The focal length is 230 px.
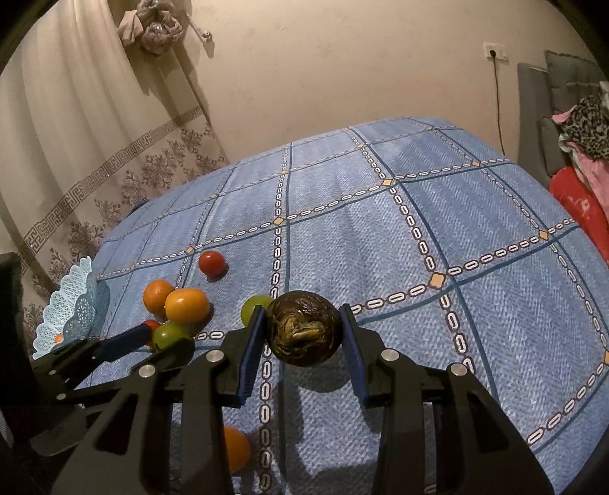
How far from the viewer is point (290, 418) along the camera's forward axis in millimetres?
117

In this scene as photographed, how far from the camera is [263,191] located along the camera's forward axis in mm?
323

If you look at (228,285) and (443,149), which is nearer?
(228,285)

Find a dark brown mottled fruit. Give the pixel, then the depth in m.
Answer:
(303,328), 0.099 m

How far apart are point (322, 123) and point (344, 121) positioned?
0.10 meters

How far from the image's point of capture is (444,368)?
0.10 m

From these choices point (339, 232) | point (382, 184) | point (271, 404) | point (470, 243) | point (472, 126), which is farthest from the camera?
point (472, 126)

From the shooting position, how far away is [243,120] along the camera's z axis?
967 mm

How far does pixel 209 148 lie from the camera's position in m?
1.01

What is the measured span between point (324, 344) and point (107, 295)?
0.37 m

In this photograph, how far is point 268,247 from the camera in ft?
0.77

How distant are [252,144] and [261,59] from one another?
43.0 centimetres

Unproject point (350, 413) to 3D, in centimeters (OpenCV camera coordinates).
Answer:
(2.8, 9.3, 10.9)

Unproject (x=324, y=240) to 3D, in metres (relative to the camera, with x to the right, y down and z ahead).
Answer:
(0.020, -0.010, 0.216)

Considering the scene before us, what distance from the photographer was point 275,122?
975 mm

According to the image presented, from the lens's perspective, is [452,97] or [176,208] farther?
[452,97]

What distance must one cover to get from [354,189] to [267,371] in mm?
203

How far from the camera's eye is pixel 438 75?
2.387 ft

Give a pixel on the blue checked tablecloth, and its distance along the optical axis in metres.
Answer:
(437, 228), 0.172 metres
